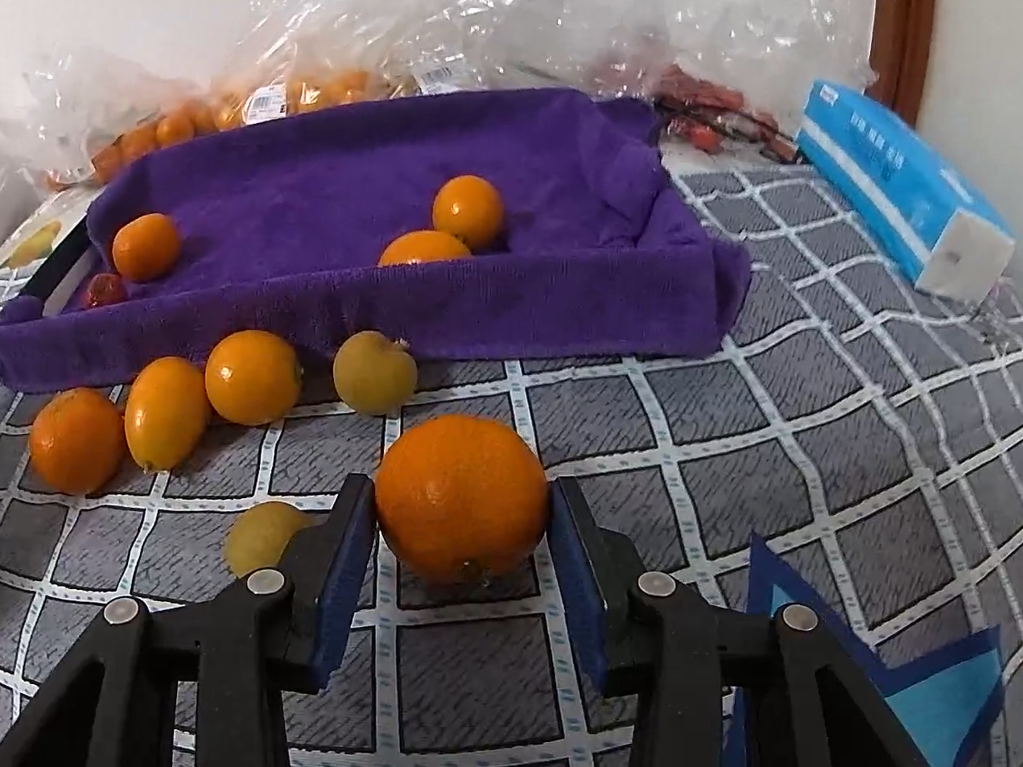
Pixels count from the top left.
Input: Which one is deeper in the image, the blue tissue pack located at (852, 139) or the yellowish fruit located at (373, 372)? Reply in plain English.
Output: Comparing the yellowish fruit located at (373, 372) with the blue tissue pack located at (852, 139), the object at greater depth is the blue tissue pack.
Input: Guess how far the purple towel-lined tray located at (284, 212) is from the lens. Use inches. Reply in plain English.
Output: The camera sees the purple towel-lined tray located at (284, 212) at a depth of 10 in.
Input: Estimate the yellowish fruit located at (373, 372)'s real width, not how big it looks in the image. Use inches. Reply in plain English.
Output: To fit around the yellowish fruit located at (373, 372), the fingers should spread 1 in.
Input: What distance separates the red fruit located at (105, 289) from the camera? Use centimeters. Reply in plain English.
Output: The red fruit located at (105, 289) lies at roughly 20 cm from the camera.
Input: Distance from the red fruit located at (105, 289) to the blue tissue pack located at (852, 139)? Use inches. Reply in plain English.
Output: Straight-line distance, the blue tissue pack located at (852, 139) to the red fruit located at (105, 289): 17 in.
